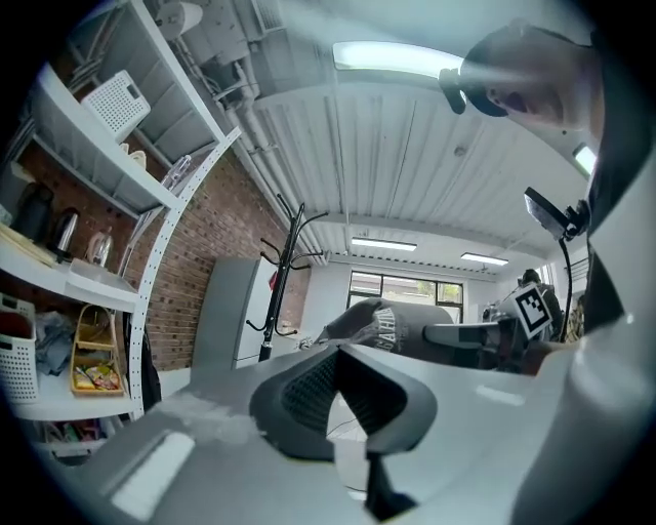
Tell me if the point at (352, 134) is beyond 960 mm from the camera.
Yes
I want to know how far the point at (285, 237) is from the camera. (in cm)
274.0 cm
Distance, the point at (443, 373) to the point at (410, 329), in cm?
15.7 cm
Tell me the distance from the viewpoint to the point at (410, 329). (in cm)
20.3 cm
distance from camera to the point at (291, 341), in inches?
80.3 in
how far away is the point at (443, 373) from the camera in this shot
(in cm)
6.1 cm
